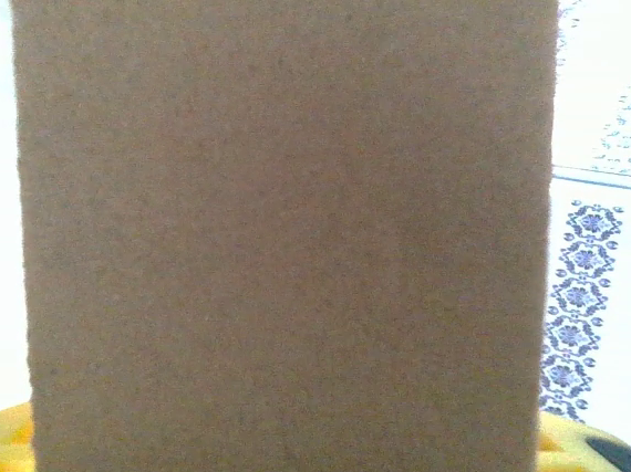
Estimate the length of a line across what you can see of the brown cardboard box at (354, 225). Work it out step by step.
Actual size ≈ 6.3 cm
Edges: (24, 225), (546, 225)
Apparent size = 546 - 24 = 522 px
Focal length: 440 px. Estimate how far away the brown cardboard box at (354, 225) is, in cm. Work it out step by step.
Depth = focal length * actual size / apparent size = 440 * 6.3 / 522 = 5.3 cm
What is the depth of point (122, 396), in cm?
5.2
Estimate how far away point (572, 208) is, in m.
0.684
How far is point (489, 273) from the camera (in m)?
0.051
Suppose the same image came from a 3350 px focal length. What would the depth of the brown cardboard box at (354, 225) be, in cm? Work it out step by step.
Depth = focal length * actual size / apparent size = 3350 * 6.3 / 522 = 40.4 cm
